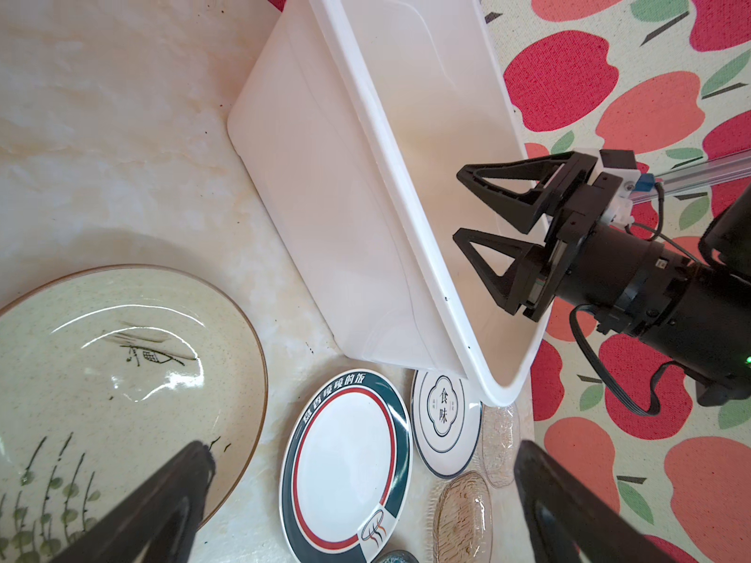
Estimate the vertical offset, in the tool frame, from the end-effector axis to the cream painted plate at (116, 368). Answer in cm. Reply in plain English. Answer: Move the gripper 6.4 cm down.
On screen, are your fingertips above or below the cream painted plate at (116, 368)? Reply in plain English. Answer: In the picture, the fingertips are below the cream painted plate at (116, 368).
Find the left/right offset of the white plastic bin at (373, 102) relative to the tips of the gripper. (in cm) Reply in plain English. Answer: It comes to 0.9 cm right.
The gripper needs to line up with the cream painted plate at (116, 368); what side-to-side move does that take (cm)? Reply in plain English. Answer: Probably 16.7 cm left.
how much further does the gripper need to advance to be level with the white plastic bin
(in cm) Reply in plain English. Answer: The white plastic bin is 12.4 cm ahead.
